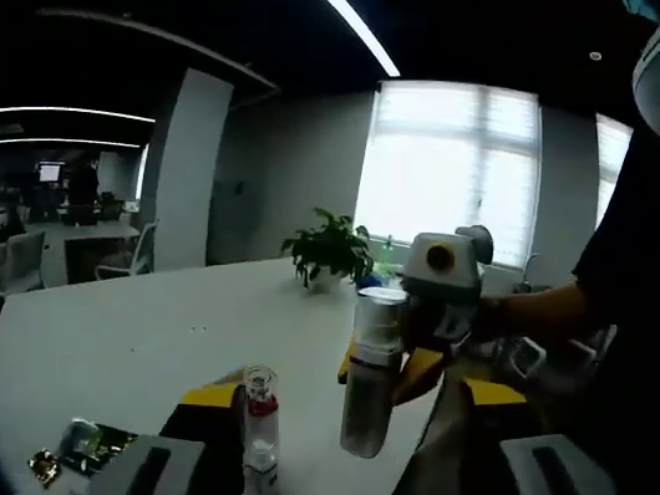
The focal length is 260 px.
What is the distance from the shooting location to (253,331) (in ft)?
2.299

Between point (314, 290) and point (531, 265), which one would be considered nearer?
point (314, 290)

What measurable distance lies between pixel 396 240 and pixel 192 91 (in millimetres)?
2881

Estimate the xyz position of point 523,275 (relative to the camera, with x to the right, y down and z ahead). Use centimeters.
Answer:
(172.4, 22.6, 188.7)

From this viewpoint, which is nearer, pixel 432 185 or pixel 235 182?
pixel 432 185

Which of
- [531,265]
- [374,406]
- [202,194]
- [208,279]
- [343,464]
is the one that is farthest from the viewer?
[202,194]

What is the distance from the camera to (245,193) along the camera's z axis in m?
3.605

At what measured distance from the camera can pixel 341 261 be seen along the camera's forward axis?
3.593 ft

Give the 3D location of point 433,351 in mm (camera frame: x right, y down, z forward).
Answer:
(72, 72, 163)

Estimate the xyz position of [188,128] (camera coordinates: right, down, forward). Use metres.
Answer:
(-1.632, -1.369, 2.483)

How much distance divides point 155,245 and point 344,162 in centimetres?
231.0

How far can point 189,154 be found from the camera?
8.526 feet

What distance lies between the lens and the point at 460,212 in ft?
7.353

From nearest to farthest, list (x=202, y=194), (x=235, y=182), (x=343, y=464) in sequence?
(x=343, y=464), (x=202, y=194), (x=235, y=182)

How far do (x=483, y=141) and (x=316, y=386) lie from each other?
2541 millimetres

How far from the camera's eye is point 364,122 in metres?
2.696

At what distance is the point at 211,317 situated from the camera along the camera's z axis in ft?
2.389

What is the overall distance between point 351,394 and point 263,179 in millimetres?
3576

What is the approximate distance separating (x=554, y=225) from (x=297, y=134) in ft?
10.103

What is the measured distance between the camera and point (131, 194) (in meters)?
4.660

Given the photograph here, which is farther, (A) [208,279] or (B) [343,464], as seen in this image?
(A) [208,279]

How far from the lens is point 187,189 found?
268.7cm

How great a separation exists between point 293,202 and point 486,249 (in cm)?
306.4
